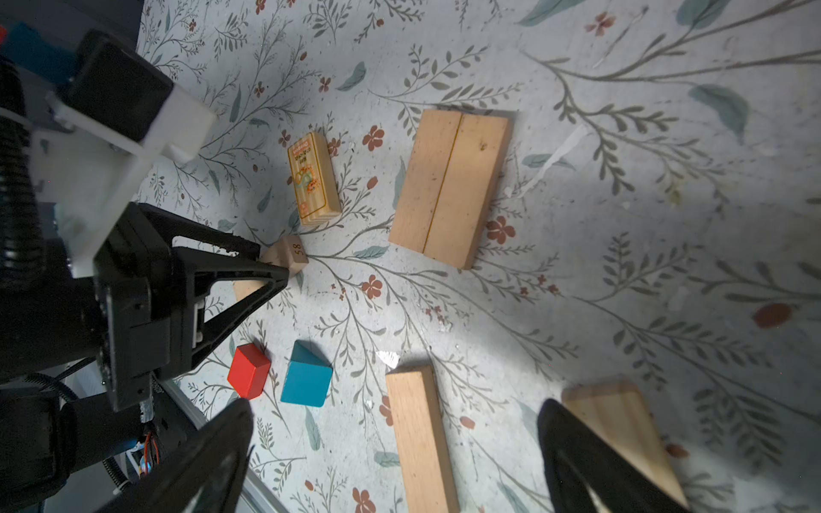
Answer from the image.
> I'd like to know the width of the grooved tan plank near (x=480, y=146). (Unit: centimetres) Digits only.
2.7
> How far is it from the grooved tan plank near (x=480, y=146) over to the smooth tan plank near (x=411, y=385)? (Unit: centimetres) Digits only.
12.6
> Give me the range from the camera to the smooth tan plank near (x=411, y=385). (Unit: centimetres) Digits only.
16.1
